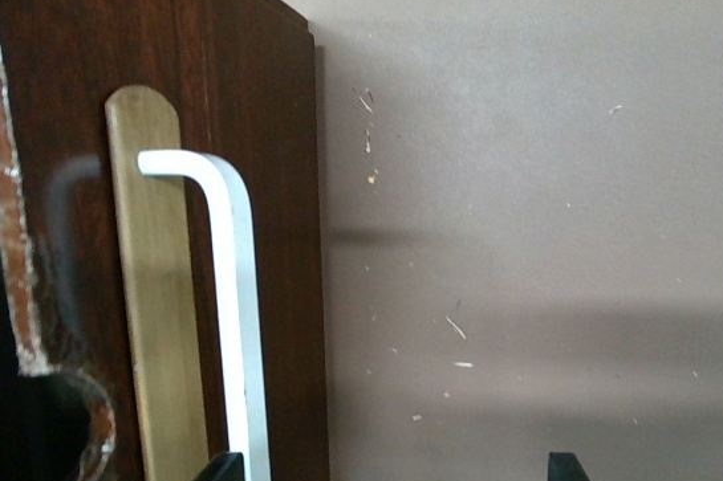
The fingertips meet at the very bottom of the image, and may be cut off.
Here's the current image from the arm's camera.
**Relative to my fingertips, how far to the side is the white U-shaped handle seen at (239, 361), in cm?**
5.3 cm left

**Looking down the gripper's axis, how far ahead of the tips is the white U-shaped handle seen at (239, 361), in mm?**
11 mm

